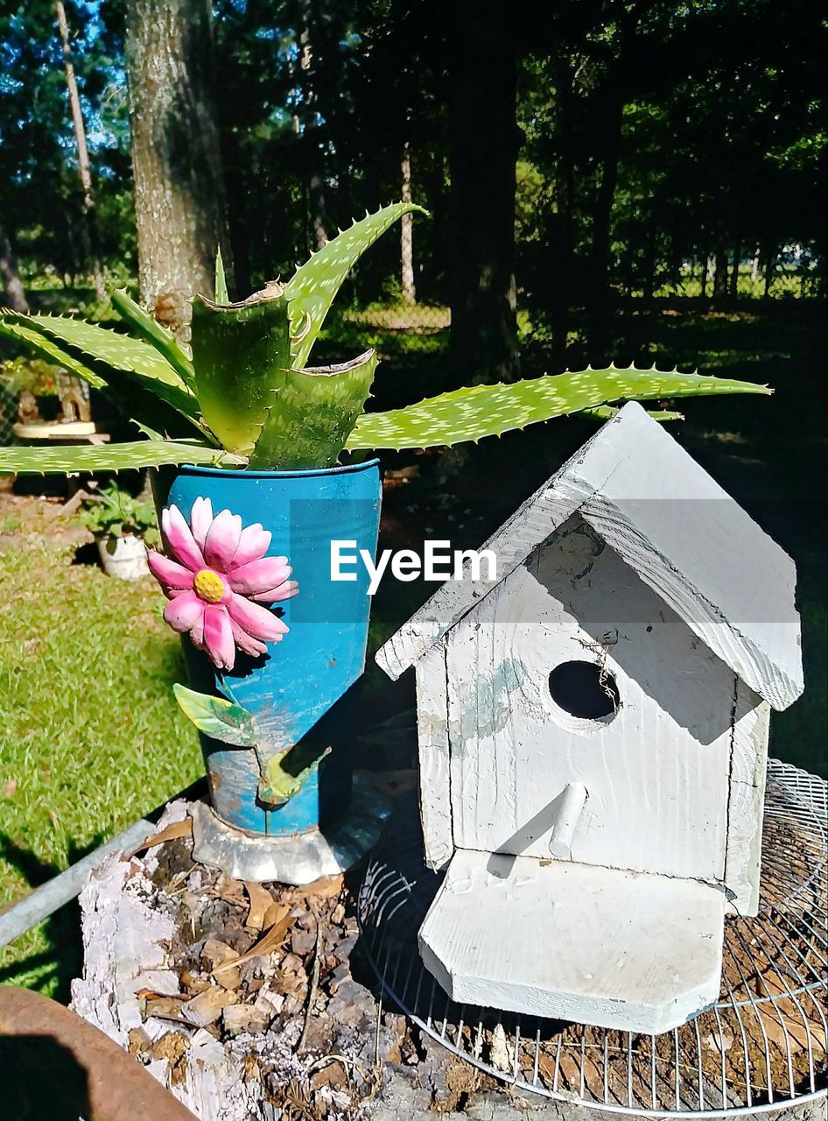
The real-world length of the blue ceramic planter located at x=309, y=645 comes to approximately 18.9 cm.
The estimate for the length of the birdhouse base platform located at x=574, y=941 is 11.8 cm.
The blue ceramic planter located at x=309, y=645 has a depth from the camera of 57.9 cm.
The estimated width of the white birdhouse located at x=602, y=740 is 16.4 cm.
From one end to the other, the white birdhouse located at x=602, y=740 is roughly 24.8 cm.
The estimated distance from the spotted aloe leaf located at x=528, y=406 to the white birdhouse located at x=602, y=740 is 17.8 cm.
